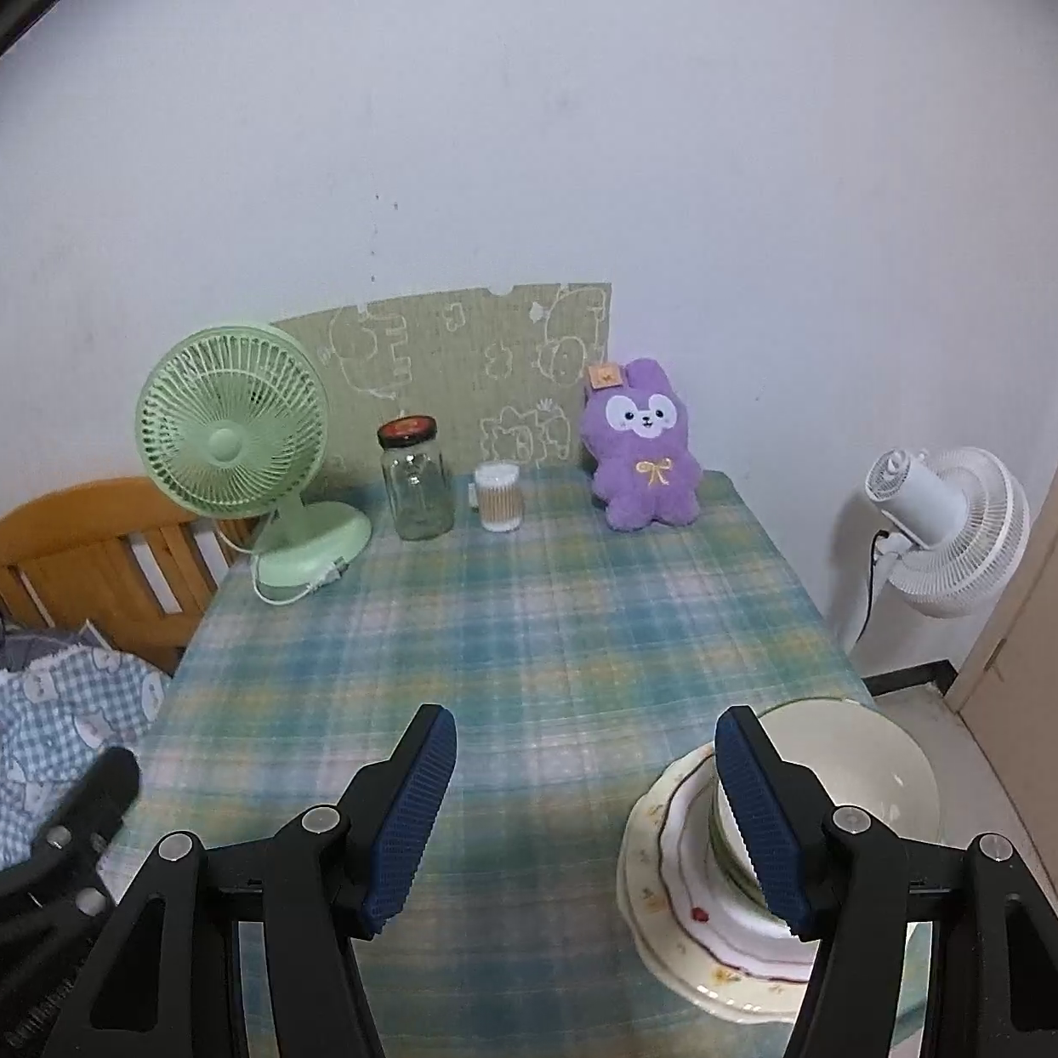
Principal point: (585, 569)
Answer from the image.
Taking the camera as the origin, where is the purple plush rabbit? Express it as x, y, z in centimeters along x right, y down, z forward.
(7.5, -12.6, 61.7)
